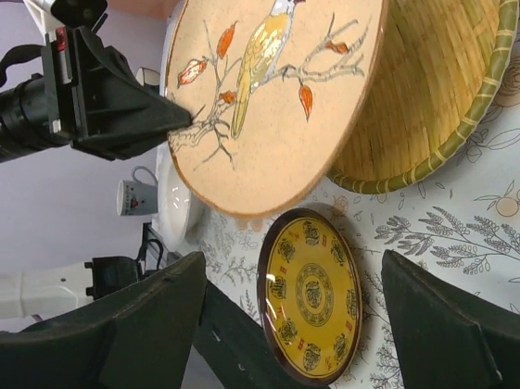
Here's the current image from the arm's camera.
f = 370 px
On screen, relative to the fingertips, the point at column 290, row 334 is lower.
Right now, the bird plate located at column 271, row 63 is 14.8 centimeters from the gripper tips.
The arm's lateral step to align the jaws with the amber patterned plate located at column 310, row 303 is 1.3 centimeters right.
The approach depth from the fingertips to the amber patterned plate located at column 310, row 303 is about 6.5 centimeters.
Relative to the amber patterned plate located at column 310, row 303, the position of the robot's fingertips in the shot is higher.
